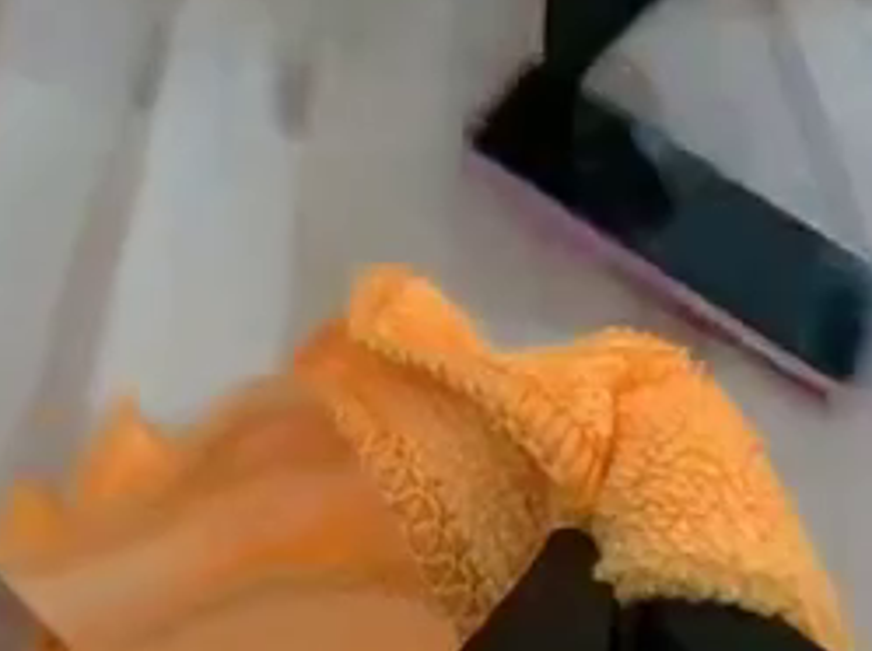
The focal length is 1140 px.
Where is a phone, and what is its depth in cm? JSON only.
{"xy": [709, 246], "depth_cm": 38.9}
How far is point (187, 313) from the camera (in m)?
0.291
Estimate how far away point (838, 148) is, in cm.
49.1
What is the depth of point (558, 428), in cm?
11.1
